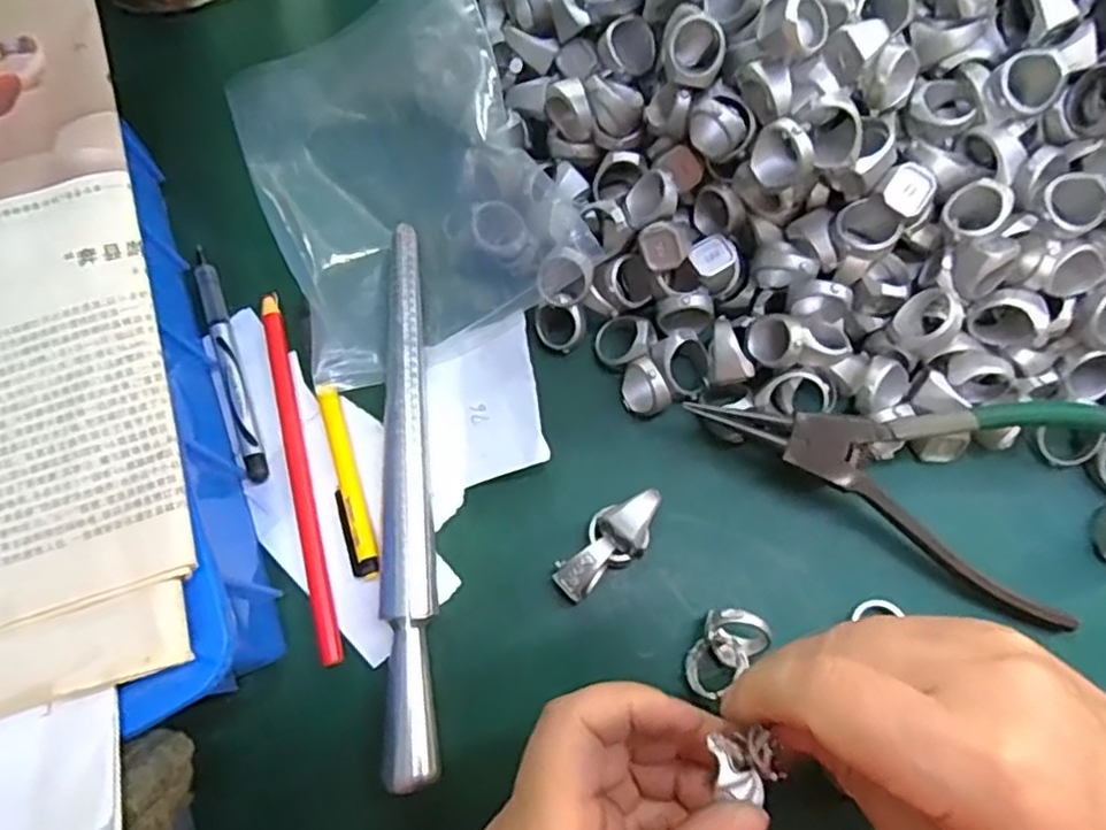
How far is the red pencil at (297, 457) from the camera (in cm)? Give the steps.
Edges: (266, 296), (333, 667)
Actual size across the view ~ 16.3 cm
Apparent size = sqrt((333 - 266)**2 + (667 - 296)**2) = 377 px
Focal length ~ 720 px
Depth = focal length * actual size / apparent size = 720 * 16.3 / 377 = 31.1 cm
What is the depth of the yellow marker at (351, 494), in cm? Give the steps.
Edges: (326, 387), (370, 577)
Actual size across the view ~ 8.4 cm
Apparent size = sqrt((370 - 326)**2 + (577 - 387)**2) = 195 px
Depth = focal length * actual size / apparent size = 720 * 8.4 / 195 = 31.0 cm
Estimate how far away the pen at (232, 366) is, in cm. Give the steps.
Edges: (200, 247), (257, 484)
Actual size across the view ~ 11.0 cm
Apparent size = sqrt((257 - 200)**2 + (484 - 247)**2) = 244 px
Depth = focal length * actual size / apparent size = 720 * 11.0 / 244 = 32.5 cm
